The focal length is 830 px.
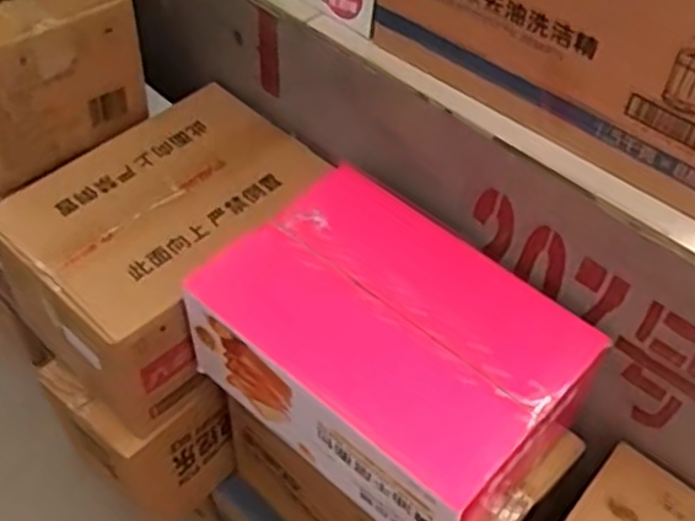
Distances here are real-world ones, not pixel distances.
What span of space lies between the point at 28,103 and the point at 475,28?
1.766 ft

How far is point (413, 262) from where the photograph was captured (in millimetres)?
922

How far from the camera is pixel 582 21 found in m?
0.752

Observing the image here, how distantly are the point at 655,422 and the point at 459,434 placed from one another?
0.280 metres

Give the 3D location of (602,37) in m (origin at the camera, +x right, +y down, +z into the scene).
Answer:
(0.232, -0.203, 0.747)

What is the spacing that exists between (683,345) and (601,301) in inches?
3.72

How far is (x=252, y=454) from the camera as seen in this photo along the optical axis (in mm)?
1126

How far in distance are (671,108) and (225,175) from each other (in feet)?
1.796

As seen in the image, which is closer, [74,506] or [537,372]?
[537,372]

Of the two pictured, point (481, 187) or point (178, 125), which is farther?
point (178, 125)

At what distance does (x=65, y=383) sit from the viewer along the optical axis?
109.2 cm

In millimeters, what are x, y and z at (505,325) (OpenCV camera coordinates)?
(166, 68, 869)

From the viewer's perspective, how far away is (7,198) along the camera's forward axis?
1.008 meters

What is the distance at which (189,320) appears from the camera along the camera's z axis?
3.086ft

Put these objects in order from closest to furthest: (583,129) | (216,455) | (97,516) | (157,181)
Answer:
(583,129) < (157,181) < (216,455) < (97,516)

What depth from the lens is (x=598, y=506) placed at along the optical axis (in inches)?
35.50

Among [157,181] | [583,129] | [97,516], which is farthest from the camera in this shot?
[97,516]

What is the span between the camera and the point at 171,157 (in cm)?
106.6

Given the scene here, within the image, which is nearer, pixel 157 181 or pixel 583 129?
pixel 583 129

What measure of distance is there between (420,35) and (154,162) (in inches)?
14.93

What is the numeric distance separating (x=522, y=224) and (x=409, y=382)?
218mm

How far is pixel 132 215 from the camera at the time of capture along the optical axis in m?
1.012

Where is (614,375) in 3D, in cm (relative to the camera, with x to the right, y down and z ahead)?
(30.2, 13.0, 93.1)
